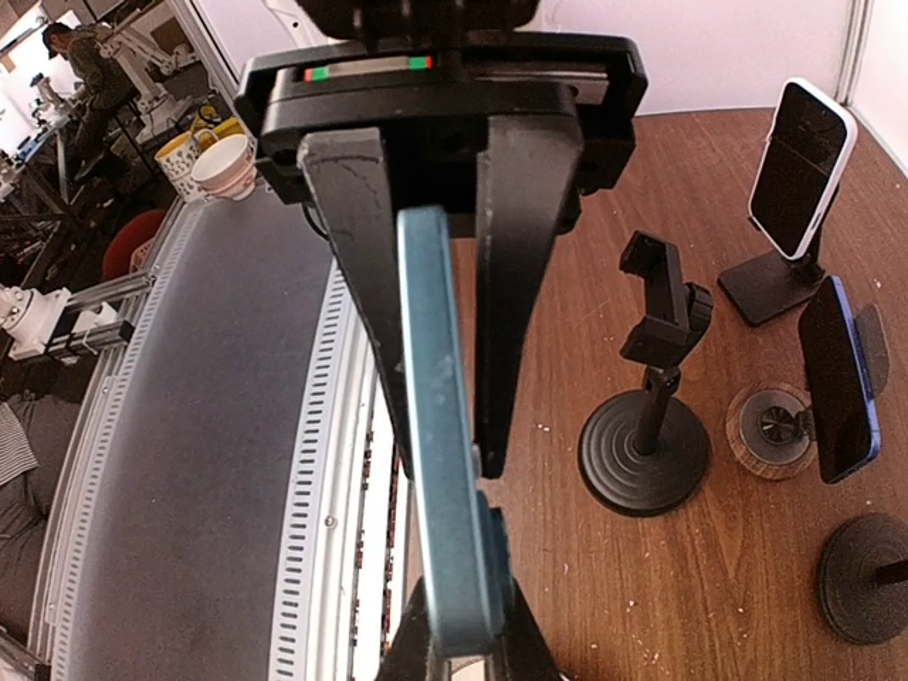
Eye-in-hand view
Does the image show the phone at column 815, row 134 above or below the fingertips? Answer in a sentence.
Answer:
In the image, the phone at column 815, row 134 is above the fingertips.
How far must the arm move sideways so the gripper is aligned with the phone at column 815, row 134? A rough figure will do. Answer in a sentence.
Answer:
The off-center distance of the phone at column 815, row 134 from the gripper centerline is 265 millimeters right.
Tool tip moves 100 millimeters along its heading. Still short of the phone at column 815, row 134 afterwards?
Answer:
yes
